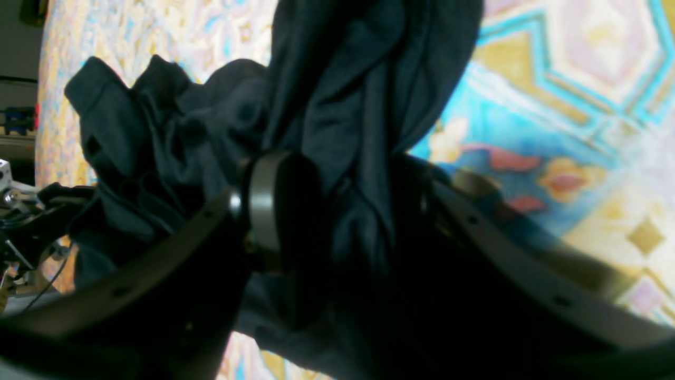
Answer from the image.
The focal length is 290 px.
Does the point at (x=186, y=244) appear deeper in the image than the point at (x=426, y=154)? Yes or no?
Answer:
no
How far do you reckon the point at (x=186, y=244) is from the point at (x=426, y=154) (millimetres)?
Answer:
78
